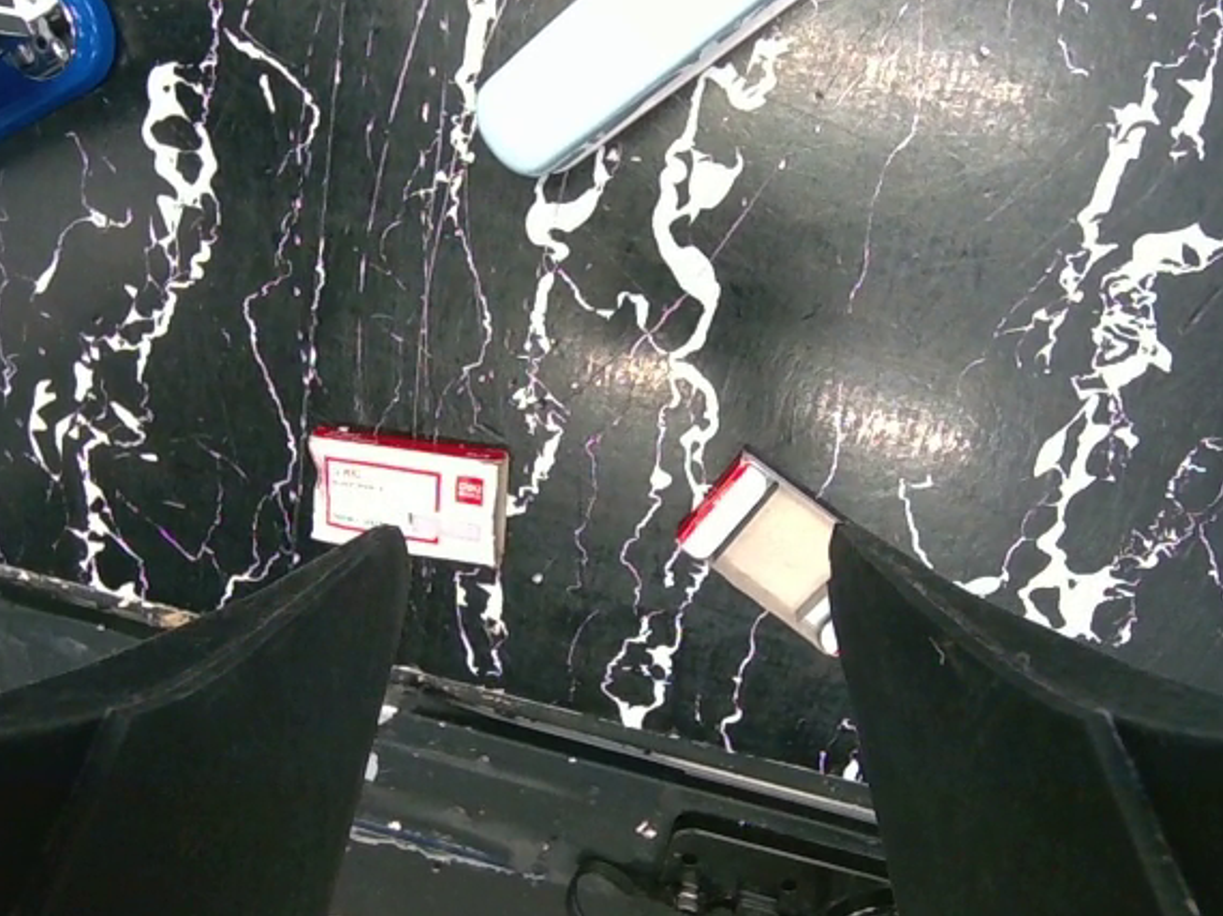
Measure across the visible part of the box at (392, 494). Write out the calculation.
Physical span ≈ 6.7 cm
Endpoints: (317, 485), (504, 508)
Span in the image = sqrt((504 - 317)^2 + (508 - 485)^2) = 188 px
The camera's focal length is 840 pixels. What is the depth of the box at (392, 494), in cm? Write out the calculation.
Depth = focal length * physical span / span in the image = 840 * 6.7 / 188 = 29.9 cm
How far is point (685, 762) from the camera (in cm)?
32.6
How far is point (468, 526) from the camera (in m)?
0.29
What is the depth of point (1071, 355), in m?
0.26
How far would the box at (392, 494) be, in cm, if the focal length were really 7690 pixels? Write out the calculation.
Depth = focal length * physical span / span in the image = 7690 * 6.7 / 188 = 274.1 cm
